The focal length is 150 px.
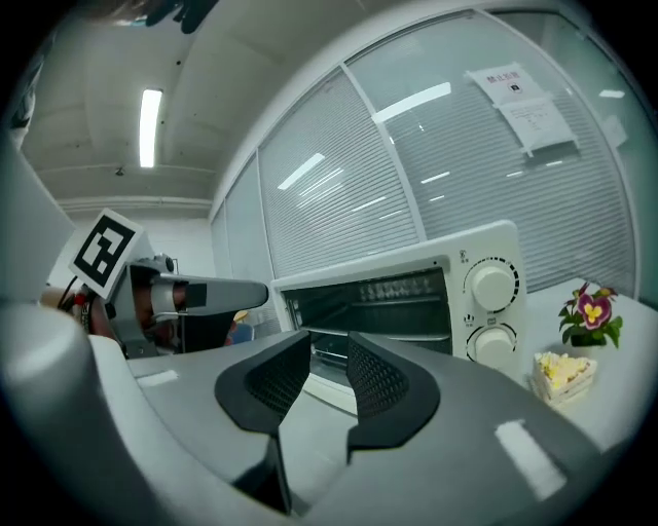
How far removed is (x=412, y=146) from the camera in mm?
530

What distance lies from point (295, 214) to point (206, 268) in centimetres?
265.4

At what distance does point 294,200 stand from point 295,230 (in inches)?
8.08

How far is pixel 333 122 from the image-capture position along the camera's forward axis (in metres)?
0.755

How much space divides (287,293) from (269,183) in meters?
1.177

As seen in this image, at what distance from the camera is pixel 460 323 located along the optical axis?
120 millimetres

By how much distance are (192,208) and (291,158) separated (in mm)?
2747

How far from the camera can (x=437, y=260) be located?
0.135m

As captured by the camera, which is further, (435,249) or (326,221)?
(326,221)

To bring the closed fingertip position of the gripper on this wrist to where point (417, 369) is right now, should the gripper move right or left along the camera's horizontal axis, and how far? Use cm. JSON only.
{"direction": "right", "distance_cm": 4.7}

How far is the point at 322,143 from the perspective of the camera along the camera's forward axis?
2.690 ft

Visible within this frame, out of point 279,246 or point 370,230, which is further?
point 279,246

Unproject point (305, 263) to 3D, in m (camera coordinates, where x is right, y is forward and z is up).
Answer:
(-0.159, 0.979, -0.032)

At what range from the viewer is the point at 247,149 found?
4.788 ft

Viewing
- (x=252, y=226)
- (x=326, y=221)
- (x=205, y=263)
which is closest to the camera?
(x=326, y=221)

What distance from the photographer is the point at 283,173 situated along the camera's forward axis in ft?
3.496

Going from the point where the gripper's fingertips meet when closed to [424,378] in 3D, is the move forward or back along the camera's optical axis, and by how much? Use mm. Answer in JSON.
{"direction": "back", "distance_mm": 57}

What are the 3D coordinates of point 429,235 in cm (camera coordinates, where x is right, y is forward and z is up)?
(38.3, 54.2, 8.9)

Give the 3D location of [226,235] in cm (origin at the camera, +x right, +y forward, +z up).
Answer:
(-147.0, 194.2, 32.2)

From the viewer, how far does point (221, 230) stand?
2110 millimetres

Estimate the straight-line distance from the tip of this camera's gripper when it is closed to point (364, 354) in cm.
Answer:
3.5

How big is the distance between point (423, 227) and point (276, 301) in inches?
22.40

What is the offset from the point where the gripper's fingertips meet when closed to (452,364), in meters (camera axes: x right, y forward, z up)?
(0.065, -0.053, 0.003)

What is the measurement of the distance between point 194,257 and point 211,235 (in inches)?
21.07

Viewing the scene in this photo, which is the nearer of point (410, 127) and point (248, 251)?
point (410, 127)

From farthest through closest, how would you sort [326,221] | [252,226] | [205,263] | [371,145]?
[205,263]
[252,226]
[326,221]
[371,145]

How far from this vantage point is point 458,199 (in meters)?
0.462
